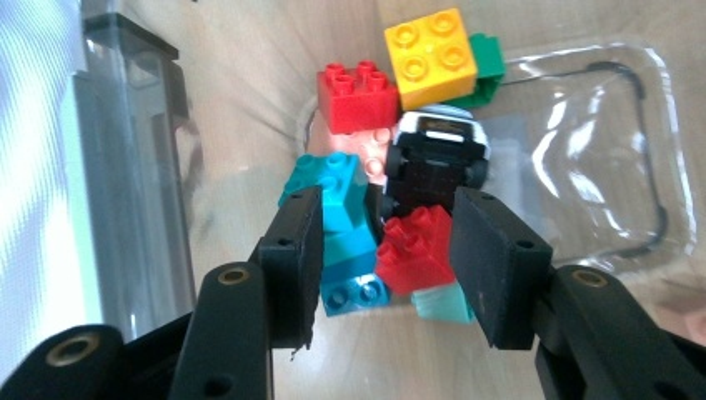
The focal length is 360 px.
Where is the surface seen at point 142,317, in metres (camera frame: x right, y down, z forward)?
(-0.059, 0.033, 0.101)

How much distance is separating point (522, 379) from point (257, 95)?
21.7cm

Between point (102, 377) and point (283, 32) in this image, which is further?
point (283, 32)

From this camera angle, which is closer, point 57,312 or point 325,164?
point 325,164

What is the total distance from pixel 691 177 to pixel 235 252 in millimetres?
250

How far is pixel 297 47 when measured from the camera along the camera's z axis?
211 millimetres

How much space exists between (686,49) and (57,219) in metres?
0.355

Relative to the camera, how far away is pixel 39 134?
20.5cm

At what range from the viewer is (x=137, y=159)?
9.5 centimetres

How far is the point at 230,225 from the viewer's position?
0.212 m

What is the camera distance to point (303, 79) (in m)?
0.210

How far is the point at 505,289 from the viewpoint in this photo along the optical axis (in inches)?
2.92

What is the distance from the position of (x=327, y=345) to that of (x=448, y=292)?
8.3cm

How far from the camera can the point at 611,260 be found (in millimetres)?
190

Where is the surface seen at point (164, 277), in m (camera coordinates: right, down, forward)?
(-0.052, 0.022, 0.100)

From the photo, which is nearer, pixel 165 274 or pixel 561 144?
pixel 165 274

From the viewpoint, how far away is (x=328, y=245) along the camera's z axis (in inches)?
6.77

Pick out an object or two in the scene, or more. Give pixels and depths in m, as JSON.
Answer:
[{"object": "yellow brick", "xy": [430, 45], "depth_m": 0.148}, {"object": "small toy car", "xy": [437, 157], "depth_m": 0.152}, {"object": "red brick", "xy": [357, 95], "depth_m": 0.158}, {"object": "teal brick", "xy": [333, 207], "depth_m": 0.154}]
